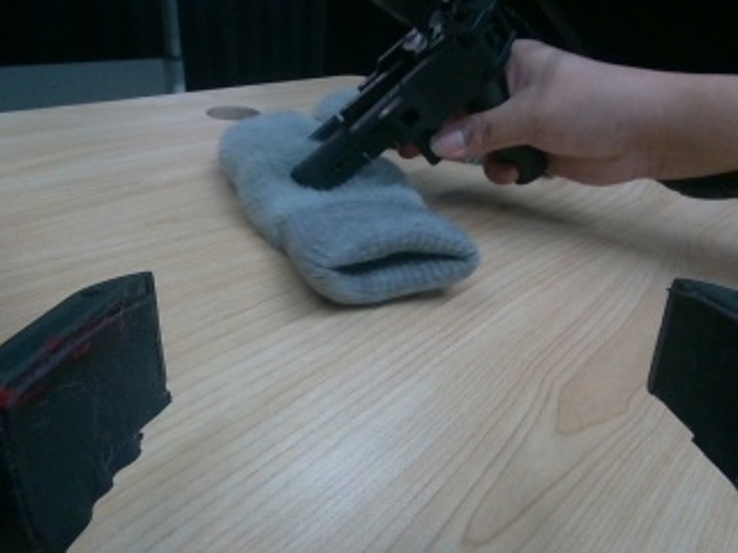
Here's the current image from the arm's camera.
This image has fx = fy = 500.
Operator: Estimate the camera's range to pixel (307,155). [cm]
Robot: The range from the camera to pixel (307,155) is 30 cm.
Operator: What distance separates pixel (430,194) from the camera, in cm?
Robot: From where the picture was taken, pixel (430,194) is about 35 cm away.
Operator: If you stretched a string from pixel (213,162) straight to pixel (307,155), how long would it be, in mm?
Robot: The real-world distance between pixel (213,162) and pixel (307,155) is approximately 99 mm.
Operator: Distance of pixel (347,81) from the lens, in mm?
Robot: The distance from the camera to pixel (347,81) is 635 mm.
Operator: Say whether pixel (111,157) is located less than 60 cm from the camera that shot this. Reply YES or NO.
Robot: YES
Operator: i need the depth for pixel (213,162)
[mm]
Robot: From the lens, pixel (213,162) is about 363 mm away.
